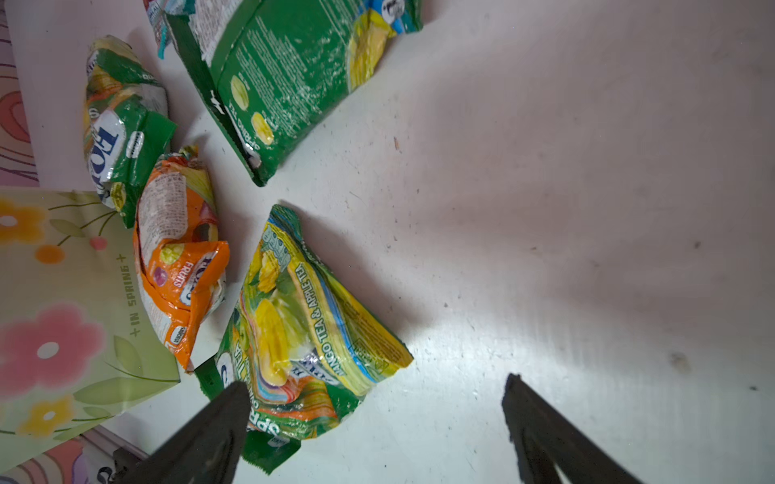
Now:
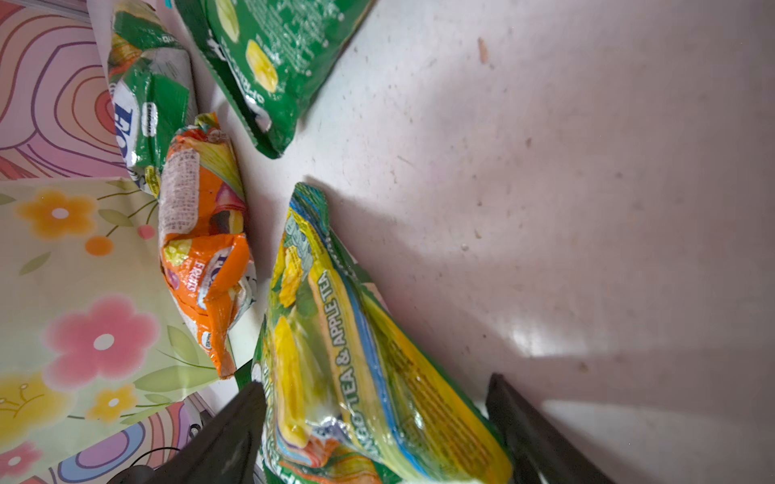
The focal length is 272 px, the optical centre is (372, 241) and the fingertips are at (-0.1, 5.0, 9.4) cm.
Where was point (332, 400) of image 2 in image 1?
[309, 341]
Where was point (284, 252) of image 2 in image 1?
[261, 255]
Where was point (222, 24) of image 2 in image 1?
[234, 97]
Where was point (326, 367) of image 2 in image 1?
[304, 321]
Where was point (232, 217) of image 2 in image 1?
[211, 229]
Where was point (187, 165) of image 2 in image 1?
[175, 185]
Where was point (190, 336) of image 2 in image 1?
[141, 344]
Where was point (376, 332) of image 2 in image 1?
[337, 298]
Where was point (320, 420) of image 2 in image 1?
[300, 356]
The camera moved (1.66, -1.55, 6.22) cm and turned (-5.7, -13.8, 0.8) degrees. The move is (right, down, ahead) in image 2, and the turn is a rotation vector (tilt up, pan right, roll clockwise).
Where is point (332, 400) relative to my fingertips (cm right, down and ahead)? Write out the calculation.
In image 1: (309, 341)
Lens distortion: small
Without the rotation = (309, 341) rotated by (5.7, 13.8, -0.8) degrees = (378, 309)
Disparity in y = 309 - 400 = -91 px
Pixels from centre = 309 - 241 = 68 px
Depth = (focal length * move down - pixels from centre * move ahead) / disparity = (272 * (-1.55) - 68 * 6.22) / (-91) = (-421.6 - 422.96) / (-91) = -844.56 / (-91) = 9.3 cm
Right of the camera ~ -1.3 cm
Down from the camera ~ 5.1 cm
From the fingertips = (right, down, depth) - fingertips = (-1.3, 5.1, 9.3) - (-0.1, 5.0, 9.4) = (-1.2, 0.1, -0.1) cm
Is that point where the fingertips would close? yes
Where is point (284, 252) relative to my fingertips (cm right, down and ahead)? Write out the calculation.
In image 1: (261, 255)
Lens distortion: small
Without the rotation = (261, 255) rotated by (5.7, 13.8, -0.8) degrees = (332, 229)
Disparity in x = 332 - 284 = 48 px
Pixels from centre = 332 - 372 = -40 px
Depth = (focal length * move right - pixels from centre * move ahead) / disparity = (272 * 1.66 - (-40) * 6.22) / 48 = (451.52 - (-248.8)) / 48 = 700.32 / 48 = 14.6 cm
Right of the camera = (x - centre x) * depth / focal length = (284 - 372) * 14.6 / 272 = -4.7 cm
Down from the camera = (y - centre y) * depth / focal length = (252 - 241) * 14.6 / 272 = 0.6 cm
From the fingertips = (right, down, depth) - fingertips = (-4.7, 0.6, 14.6) - (-0.1, 5.0, 9.4) = (-4.6, -4.4, 5.2) cm
Is that point where the fingertips would close? no
